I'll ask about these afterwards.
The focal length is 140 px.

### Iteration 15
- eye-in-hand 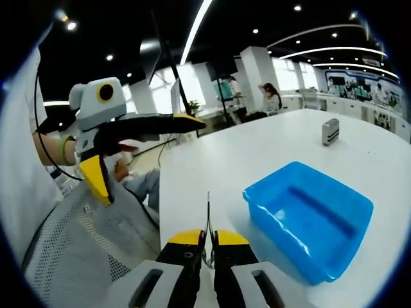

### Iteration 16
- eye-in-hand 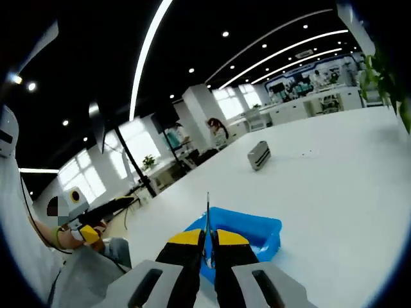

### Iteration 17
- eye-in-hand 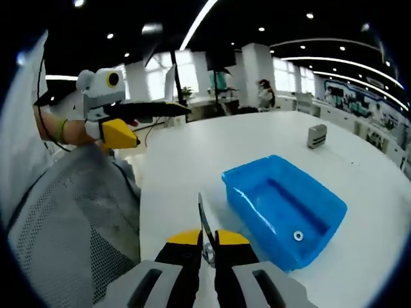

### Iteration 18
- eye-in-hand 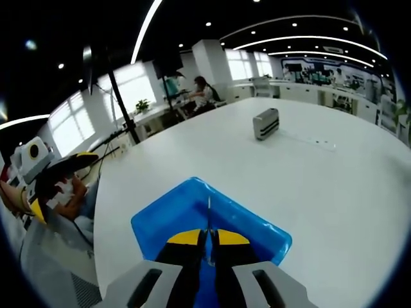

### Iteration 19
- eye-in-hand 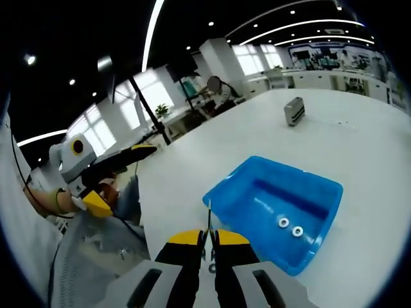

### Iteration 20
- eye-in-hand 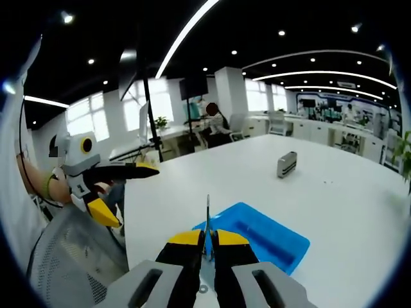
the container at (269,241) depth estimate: 0.202 meters
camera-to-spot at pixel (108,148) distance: 3.277 meters
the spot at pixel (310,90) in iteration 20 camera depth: 4.196 meters
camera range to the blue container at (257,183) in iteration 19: 0.238 meters
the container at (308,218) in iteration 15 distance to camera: 0.148 meters
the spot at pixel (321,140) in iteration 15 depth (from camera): 0.332 meters
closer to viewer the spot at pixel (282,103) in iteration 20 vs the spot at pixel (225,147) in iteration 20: the spot at pixel (225,147) in iteration 20
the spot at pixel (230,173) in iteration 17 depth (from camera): 0.202 meters
